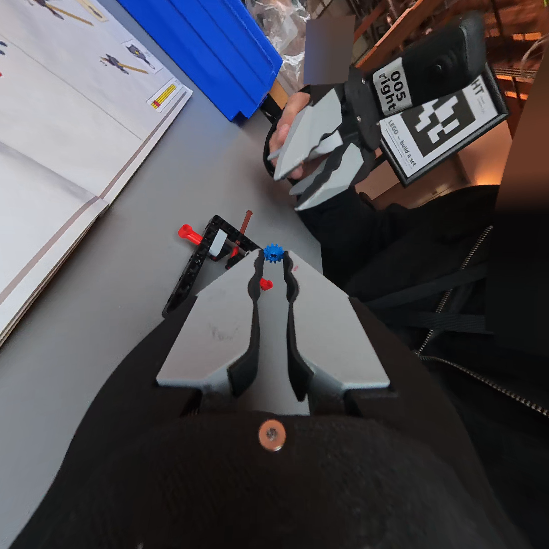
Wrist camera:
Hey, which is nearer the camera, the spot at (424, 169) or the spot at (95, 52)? the spot at (95, 52)
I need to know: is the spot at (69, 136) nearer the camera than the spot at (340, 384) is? no
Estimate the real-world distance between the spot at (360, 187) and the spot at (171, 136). 4828 mm
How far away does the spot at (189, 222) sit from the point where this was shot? 197 mm
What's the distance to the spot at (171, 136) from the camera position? 239 mm
